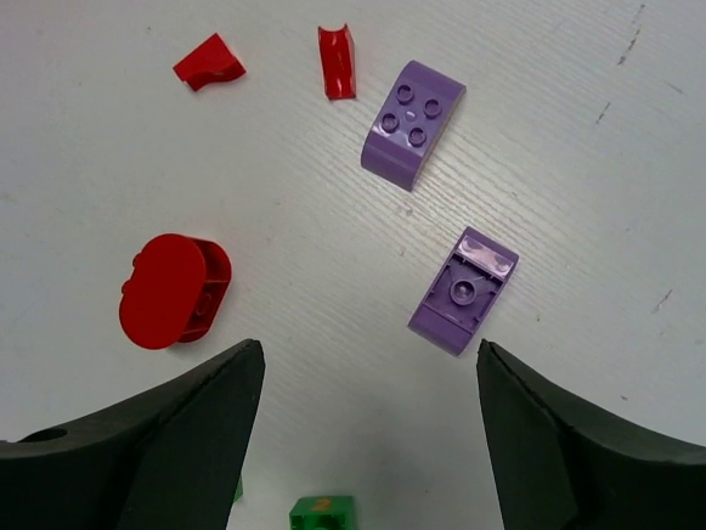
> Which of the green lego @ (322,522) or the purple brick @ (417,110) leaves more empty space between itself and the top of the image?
The green lego
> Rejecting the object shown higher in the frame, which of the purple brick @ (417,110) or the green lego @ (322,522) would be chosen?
The green lego
